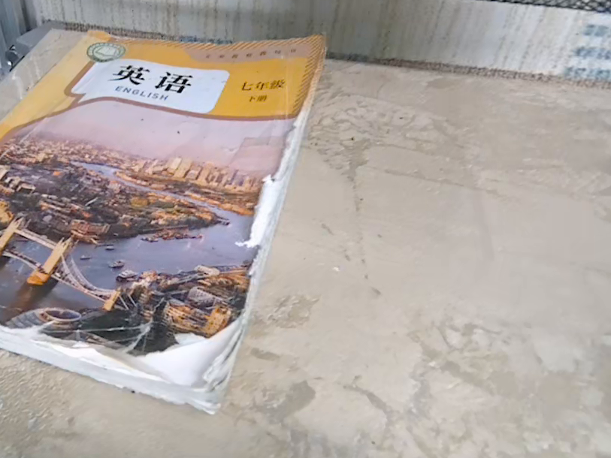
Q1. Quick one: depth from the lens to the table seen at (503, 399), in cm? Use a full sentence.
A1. The table seen at (503, 399) has a depth from the camera of 21.3 cm.

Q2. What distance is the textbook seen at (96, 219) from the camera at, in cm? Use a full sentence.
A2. The textbook seen at (96, 219) has a depth from the camera of 22.8 cm.

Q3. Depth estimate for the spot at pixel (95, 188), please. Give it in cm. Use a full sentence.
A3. The z-distance from the camera to the spot at pixel (95, 188) is 24.4 cm.

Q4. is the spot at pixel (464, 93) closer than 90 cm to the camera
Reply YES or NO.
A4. YES.

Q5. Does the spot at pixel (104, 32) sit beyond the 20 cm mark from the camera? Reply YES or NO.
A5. YES.

